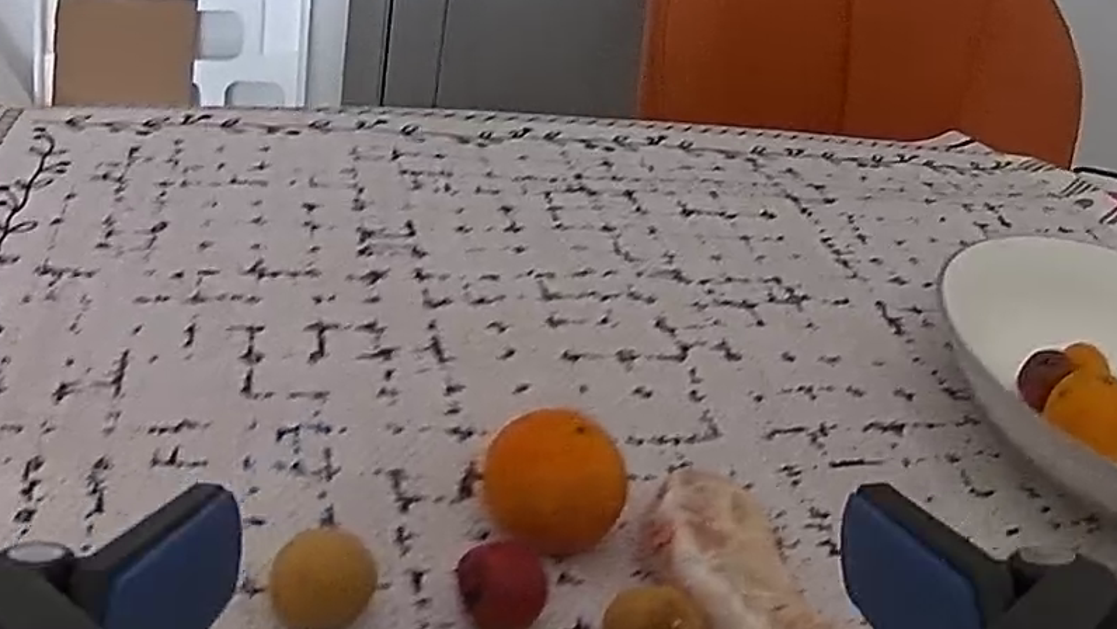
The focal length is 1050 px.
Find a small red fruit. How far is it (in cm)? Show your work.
Position in the image: (503, 587)
Opposite edges: (466, 552), (536, 621)
Apparent size = sqrt((536 - 466)^2 + (621 - 552)^2) = 98 px
Physical size ≈ 2.5 cm
Distance from the camera = focal length * physical size / apparent size = 1050 * 2.5 / 98 = 26.8 cm
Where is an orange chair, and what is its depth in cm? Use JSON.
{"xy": [853, 2], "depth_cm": 90.8}
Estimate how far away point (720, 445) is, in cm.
34.0
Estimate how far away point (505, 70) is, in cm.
180.7
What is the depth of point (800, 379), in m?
0.379
